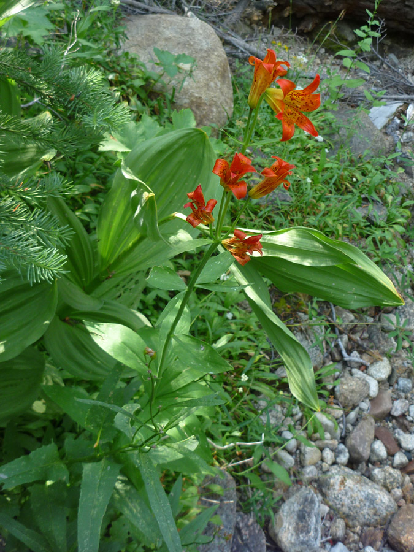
Prompt: Camera-wise, pixel <203, 117> or the pebble at <360, 440>, which is closer?
Response: the pebble at <360, 440>

Prompt: Estimate the camera's range to the green flower stem at <183, 305>.
Response: approx. 58.0 cm

Prompt: Which is closer to where the photo was taken from, the river rock at <205, 53> or the broad green leaf at <333, 280>?
Response: the broad green leaf

